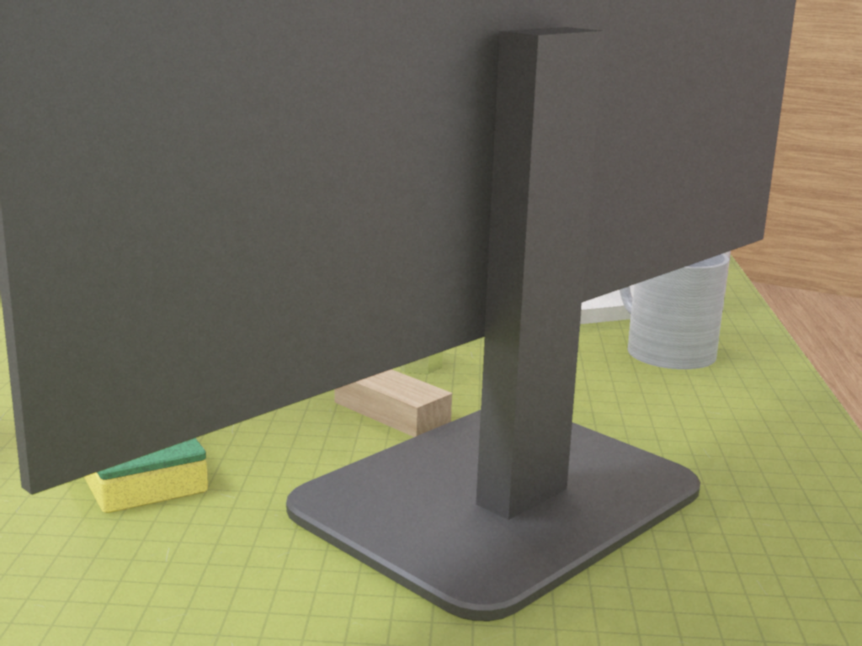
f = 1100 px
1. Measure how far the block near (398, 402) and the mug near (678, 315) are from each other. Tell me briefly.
About 10.0 in.
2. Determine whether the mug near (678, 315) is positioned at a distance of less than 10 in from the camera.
no
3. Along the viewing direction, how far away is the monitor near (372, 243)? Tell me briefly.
Around 20.9 in.
